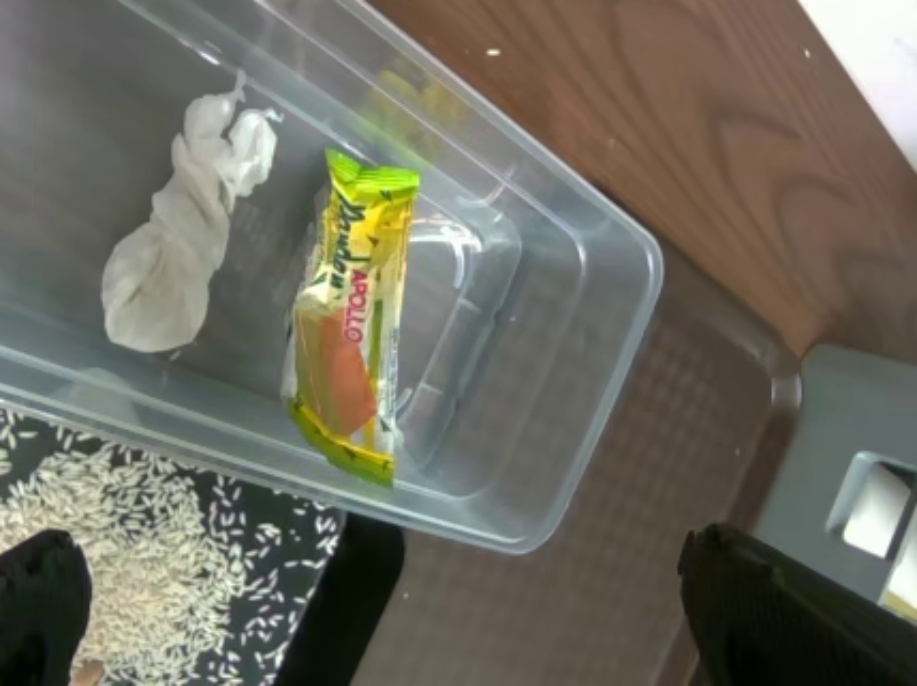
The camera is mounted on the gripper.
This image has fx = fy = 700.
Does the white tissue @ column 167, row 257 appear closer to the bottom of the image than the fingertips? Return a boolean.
False.
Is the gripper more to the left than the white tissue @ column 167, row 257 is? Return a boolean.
False
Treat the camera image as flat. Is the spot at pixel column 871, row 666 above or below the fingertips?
Below.
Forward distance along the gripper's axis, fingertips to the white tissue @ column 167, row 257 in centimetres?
16.1 centimeters.
